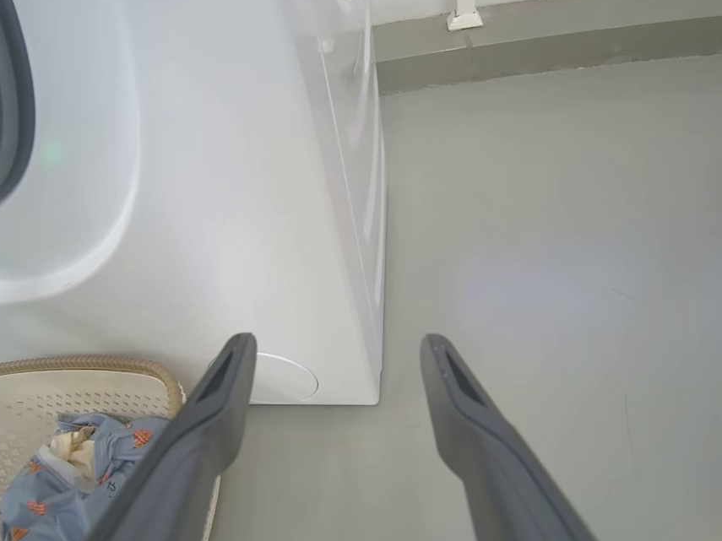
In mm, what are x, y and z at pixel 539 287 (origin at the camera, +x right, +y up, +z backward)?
(206, -21, -508)

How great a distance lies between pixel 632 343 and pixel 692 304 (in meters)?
0.088

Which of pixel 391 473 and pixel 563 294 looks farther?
pixel 563 294

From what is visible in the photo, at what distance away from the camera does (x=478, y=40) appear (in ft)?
2.783

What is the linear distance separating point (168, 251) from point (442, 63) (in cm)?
76.7

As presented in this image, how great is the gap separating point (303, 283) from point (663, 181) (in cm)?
57.0

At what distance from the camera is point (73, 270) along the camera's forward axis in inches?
11.74

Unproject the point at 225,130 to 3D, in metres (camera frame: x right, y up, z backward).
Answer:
(-0.066, 0.068, -0.199)

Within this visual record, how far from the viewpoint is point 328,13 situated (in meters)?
0.224

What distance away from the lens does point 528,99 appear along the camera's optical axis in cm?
80.7

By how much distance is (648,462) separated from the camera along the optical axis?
368 mm

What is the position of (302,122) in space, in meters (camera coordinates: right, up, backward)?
(-0.027, 0.069, -0.195)

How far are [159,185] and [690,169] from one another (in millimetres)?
691

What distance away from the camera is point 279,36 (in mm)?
169

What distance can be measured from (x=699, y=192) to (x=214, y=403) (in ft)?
2.294

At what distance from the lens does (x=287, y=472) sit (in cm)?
39.9

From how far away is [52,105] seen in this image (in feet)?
0.691

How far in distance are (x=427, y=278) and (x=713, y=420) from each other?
30.1cm

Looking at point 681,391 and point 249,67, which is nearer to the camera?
point 249,67

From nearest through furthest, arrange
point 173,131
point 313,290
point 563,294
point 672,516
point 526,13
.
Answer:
1. point 173,131
2. point 313,290
3. point 672,516
4. point 563,294
5. point 526,13

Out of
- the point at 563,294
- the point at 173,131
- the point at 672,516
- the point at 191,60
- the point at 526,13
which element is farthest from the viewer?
the point at 526,13

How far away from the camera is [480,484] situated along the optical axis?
0.069 metres
